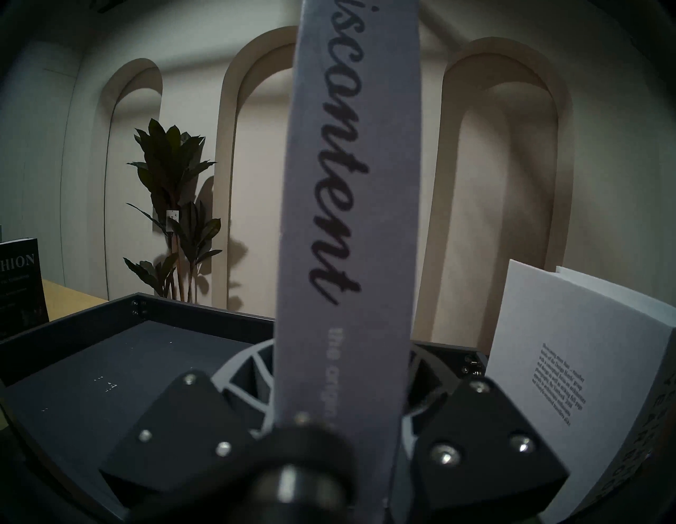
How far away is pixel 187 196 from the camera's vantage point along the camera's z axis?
1534 millimetres

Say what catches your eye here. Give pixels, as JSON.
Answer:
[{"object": "grey book", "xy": [347, 219]}]

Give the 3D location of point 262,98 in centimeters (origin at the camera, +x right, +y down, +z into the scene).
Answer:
(-47.6, -109.2, 159.4)

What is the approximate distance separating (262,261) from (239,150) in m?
0.768

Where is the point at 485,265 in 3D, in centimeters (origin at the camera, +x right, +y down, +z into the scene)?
(92.7, 1.4, 151.7)

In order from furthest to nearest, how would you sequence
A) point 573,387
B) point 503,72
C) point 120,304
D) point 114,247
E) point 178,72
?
point 114,247
point 178,72
point 503,72
point 120,304
point 573,387

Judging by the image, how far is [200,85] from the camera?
4.756 feet

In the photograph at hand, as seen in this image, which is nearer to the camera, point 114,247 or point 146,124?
point 146,124

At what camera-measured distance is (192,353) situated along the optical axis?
0.408m

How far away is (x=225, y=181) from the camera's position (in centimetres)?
164.2

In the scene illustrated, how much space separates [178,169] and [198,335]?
4.249ft

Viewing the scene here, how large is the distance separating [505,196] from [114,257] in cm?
300.1

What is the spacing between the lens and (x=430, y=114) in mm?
1274

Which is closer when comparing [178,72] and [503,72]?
[503,72]

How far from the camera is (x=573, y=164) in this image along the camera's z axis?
1.171 m

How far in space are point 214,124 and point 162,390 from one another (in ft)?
5.355

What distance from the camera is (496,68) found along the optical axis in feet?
4.338

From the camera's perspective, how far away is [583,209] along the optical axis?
118.7 centimetres
